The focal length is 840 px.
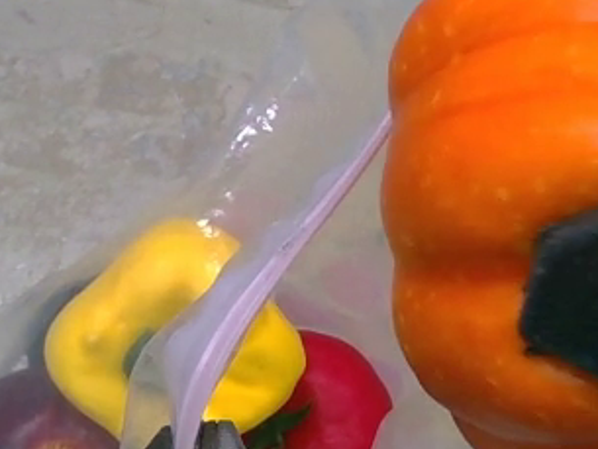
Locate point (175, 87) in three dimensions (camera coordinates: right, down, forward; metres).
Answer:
(-0.071, -0.077, 0.480)

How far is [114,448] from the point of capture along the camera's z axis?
265mm

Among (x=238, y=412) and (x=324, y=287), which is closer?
(x=238, y=412)

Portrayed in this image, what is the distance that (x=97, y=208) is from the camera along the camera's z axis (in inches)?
17.20

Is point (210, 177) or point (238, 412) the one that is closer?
point (238, 412)

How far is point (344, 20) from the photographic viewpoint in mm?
513

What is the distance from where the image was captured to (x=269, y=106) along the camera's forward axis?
48.1 centimetres

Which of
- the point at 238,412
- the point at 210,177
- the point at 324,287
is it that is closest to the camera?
the point at 238,412

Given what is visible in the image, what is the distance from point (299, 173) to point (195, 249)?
7.97 inches

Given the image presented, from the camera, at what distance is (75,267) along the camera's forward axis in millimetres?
417

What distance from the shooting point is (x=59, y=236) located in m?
0.426

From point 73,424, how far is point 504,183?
20.9cm

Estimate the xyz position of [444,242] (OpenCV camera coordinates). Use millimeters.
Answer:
(17, 2, 99)

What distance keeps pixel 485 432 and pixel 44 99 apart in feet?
1.319

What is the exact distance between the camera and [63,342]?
0.870 ft

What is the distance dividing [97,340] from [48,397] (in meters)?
0.029

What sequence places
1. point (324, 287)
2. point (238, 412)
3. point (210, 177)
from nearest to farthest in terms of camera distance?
point (238, 412)
point (324, 287)
point (210, 177)

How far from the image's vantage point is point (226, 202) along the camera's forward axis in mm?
450

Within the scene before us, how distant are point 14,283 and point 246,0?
0.222m

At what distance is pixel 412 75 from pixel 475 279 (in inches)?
1.11

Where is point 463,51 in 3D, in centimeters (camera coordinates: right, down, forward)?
(1.9, -2.0, 10.3)

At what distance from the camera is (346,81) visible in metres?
0.495
